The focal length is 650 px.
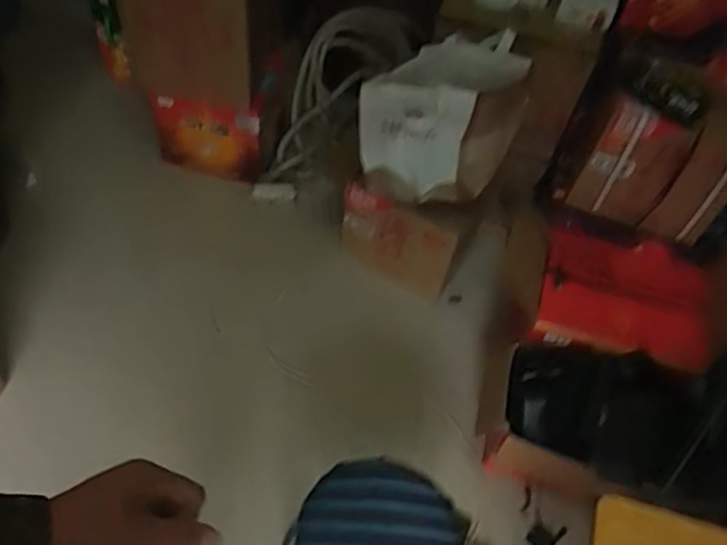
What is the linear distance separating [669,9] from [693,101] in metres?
0.201

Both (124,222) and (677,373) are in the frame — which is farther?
(124,222)

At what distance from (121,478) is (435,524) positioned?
0.798m

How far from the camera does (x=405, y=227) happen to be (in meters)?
1.635

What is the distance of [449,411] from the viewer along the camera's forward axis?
152.7cm

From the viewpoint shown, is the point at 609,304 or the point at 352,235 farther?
the point at 352,235

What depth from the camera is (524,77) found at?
1.408m

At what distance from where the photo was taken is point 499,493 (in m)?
1.488

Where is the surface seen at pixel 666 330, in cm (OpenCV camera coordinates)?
(64.9, 12.8, 143.5)

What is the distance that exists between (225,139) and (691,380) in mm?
1261

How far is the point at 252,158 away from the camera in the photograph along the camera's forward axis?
183.1 cm

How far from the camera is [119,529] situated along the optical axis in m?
0.423

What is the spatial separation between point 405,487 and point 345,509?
4.64 inches

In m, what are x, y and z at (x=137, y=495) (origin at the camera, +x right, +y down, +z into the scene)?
(-0.158, 0.156, 0.437)

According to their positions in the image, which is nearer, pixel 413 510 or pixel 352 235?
pixel 413 510

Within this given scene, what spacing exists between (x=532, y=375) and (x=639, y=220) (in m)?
0.428

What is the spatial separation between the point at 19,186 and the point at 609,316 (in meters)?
1.536

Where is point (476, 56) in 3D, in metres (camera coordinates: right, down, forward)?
(0.234, -0.450, 1.422)

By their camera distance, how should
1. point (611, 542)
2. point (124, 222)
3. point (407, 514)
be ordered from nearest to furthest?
point (611, 542)
point (407, 514)
point (124, 222)

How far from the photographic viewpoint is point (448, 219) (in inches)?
62.40

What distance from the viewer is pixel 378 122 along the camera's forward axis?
1464 mm

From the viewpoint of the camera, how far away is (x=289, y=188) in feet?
6.212

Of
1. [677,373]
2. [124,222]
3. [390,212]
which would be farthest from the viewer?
[124,222]
